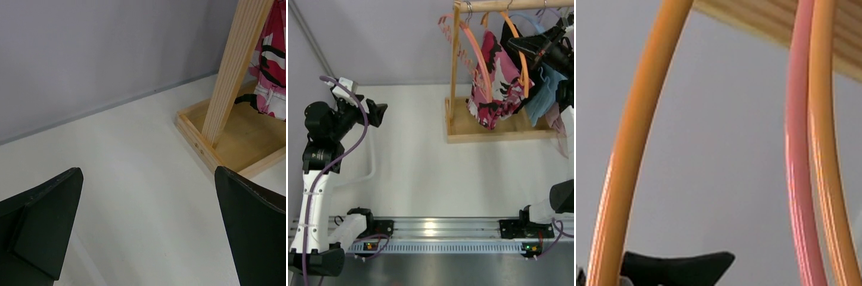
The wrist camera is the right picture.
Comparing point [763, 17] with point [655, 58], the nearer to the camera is point [655, 58].
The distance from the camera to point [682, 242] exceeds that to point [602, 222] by 821 millimeters.
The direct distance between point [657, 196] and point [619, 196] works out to 814 millimeters.
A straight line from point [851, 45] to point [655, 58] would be 176 millimeters long.
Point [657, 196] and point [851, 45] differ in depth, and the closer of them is point [851, 45].
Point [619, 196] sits 117 millimeters from the camera.
